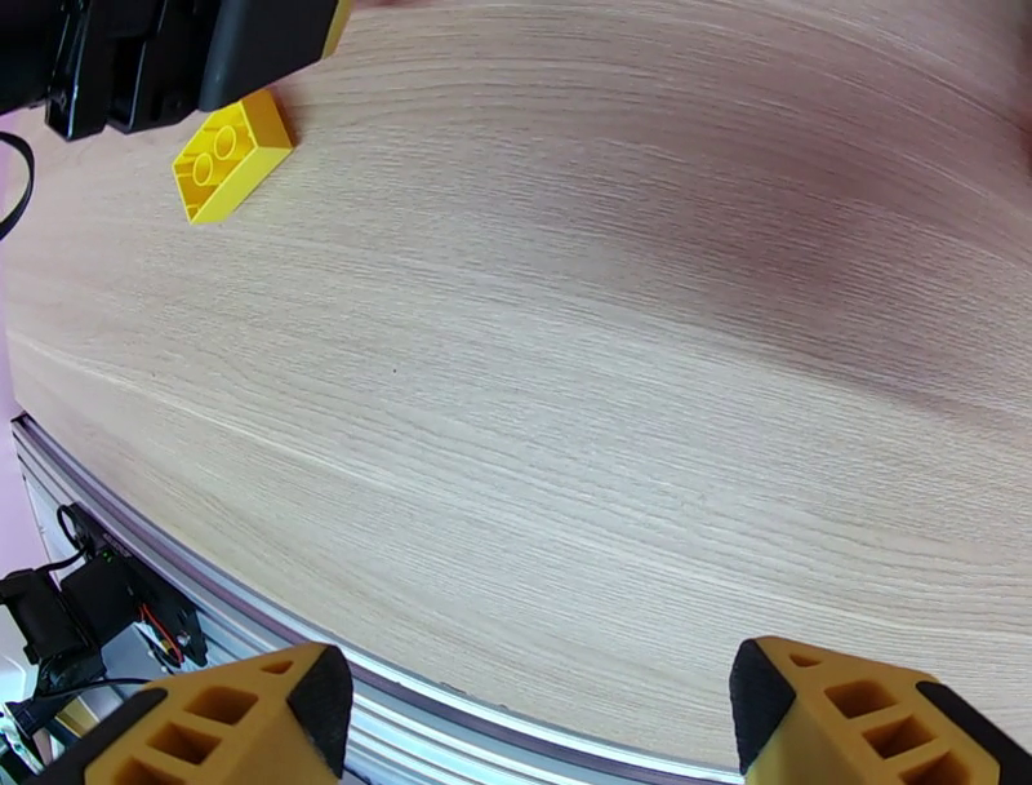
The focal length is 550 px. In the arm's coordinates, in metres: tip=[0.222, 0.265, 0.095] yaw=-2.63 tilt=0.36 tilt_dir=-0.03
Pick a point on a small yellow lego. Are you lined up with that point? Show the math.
Small yellow lego: at (241, 142)
Going straight down, the gripper lands at: (627, 483)
Offset right in the picture: about -0.132 m
Offset up in the picture: about 0.119 m
Picture right, in the arm's axes = (cos(yaw), sin(yaw)) = (cos(-2.63), sin(-2.63)) = (-0.872, -0.490)
Picture up, in the arm's axes = (-sin(yaw), cos(yaw)) = (0.490, -0.872)
Move = offset right * picture right + offset up * picture up = -0.132 * (-0.872, -0.490) + 0.119 * (0.490, -0.872) = (0.173, -0.039) m
Goal = tip + move = (0.222, 0.265) + (0.173, -0.039) = (0.395, 0.226) m
Distance to move = sqrt(0.173^2 + (-0.039)^2) = 0.177 m
Lined up (within 0.02 m)? 0.177 >= 0.02, so no
